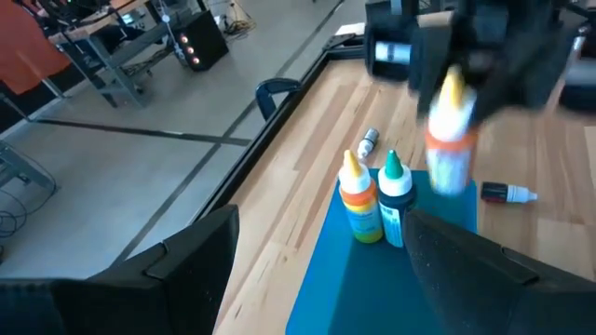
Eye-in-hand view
In this image, the yellow-tipped bottle seen at <357, 182> sits on the gripper's right.
The forward offset of the yellow-tipped bottle seen at <357, 182> from the gripper's fingertips along the gripper's axis is 15.2 cm.
